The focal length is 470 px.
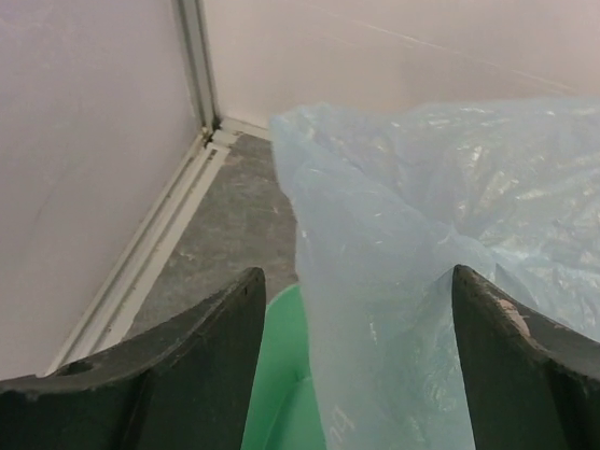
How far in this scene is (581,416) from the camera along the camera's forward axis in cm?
5.8

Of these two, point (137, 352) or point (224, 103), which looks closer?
point (137, 352)

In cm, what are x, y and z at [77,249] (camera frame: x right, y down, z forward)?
(-26.8, 2.9, 60.5)

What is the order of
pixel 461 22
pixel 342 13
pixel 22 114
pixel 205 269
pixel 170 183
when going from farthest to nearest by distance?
pixel 170 183 > pixel 205 269 > pixel 342 13 > pixel 461 22 > pixel 22 114

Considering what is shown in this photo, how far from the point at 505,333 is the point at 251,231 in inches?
24.03

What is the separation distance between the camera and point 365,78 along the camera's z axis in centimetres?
64.2

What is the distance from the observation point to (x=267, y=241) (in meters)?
0.68

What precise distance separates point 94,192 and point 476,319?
0.57m

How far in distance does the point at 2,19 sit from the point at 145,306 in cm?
35.3

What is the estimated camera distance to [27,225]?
512mm

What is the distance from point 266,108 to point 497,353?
70.8cm

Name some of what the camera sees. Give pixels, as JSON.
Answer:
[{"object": "bag", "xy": [545, 230]}]

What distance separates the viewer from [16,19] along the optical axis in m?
0.42

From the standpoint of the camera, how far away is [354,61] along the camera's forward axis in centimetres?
62.6

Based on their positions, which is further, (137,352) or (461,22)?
(461,22)

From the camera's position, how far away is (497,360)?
95 mm

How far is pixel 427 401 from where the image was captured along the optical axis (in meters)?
0.14

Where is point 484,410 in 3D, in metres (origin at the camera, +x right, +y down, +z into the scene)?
(0.043, 0.044, 0.105)
